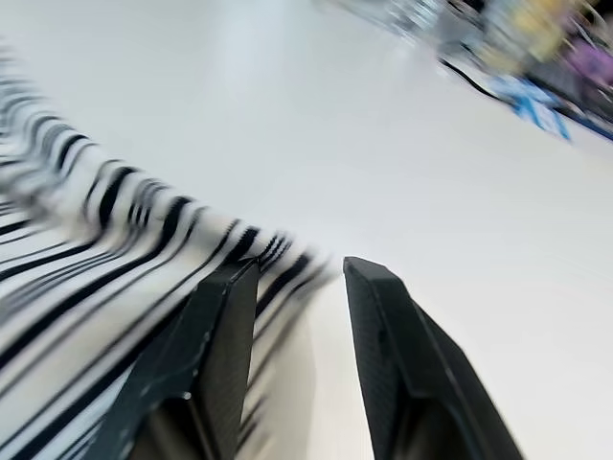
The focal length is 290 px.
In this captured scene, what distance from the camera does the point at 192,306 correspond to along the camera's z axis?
0.216 ft

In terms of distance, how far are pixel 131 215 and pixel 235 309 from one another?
74 millimetres

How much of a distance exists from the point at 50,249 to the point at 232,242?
65 millimetres

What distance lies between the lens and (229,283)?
73 millimetres

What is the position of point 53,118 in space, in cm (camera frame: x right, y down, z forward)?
(-12.9, -6.6, 14.7)

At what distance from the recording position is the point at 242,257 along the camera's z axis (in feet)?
0.370

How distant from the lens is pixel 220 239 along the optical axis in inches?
4.51

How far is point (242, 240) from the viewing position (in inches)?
4.61

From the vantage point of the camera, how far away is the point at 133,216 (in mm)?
116

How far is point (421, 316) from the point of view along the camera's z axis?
6.4 centimetres

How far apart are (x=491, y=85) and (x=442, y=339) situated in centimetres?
51.4

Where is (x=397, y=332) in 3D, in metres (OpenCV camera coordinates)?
(0.019, 0.018, 0.061)

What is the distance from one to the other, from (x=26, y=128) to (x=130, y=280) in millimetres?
107

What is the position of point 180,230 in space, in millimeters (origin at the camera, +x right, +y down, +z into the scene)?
(-49, -7, 115)

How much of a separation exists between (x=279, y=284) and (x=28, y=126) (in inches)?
5.80

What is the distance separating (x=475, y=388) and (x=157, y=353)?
0.207ft

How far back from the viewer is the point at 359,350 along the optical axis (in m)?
0.083

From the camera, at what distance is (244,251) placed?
4.50 inches
